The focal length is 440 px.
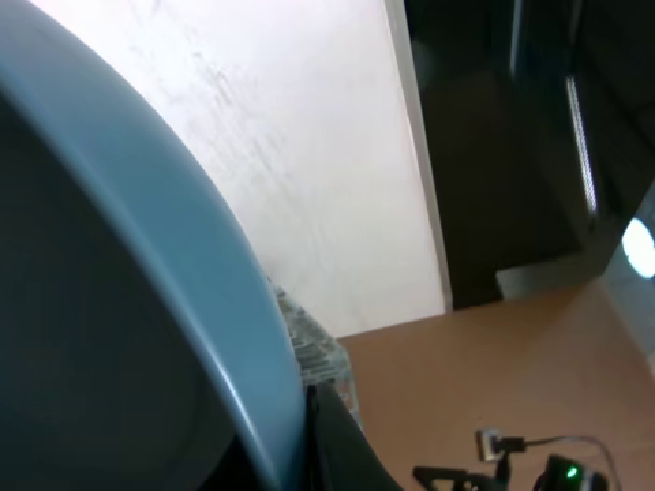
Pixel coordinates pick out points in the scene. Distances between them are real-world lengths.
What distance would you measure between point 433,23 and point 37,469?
1.839 feet

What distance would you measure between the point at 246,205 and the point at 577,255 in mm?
891

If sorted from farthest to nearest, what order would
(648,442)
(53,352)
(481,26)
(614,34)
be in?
(648,442) > (614,34) > (481,26) > (53,352)

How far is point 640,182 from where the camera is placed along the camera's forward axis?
93.1 centimetres

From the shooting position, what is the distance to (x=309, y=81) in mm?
555

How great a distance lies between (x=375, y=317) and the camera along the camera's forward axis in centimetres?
126.5

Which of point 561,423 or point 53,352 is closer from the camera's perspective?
point 53,352

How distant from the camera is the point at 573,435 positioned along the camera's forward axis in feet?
3.584

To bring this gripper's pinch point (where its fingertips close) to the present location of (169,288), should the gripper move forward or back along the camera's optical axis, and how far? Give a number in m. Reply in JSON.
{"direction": "back", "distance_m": 0.036}

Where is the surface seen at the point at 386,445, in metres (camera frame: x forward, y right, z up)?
(1.182, 0.155, -0.530)

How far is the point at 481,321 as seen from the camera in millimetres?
1289

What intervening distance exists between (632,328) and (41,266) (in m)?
1.379

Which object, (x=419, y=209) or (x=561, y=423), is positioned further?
(x=561, y=423)

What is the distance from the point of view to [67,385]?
138 millimetres

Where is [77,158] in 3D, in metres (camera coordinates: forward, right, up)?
(0.054, -0.032, 0.011)

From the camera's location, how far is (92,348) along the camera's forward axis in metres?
0.131

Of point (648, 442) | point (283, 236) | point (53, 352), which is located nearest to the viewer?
point (53, 352)

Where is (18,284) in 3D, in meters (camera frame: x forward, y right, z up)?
(0.128, -0.094, -0.012)

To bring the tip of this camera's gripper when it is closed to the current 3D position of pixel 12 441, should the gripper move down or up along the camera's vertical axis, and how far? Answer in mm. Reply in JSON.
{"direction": "down", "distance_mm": 36}

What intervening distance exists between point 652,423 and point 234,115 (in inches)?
45.82

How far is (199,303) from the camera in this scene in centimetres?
6.2

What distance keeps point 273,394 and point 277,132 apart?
0.583 m

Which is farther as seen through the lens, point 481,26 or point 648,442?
point 648,442

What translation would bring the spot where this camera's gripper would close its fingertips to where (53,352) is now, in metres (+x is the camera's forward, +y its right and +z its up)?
(0.040, -0.080, 0.000)

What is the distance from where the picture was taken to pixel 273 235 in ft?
2.729

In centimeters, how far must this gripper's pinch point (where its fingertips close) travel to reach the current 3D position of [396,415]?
121.5

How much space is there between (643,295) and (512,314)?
1.069 feet
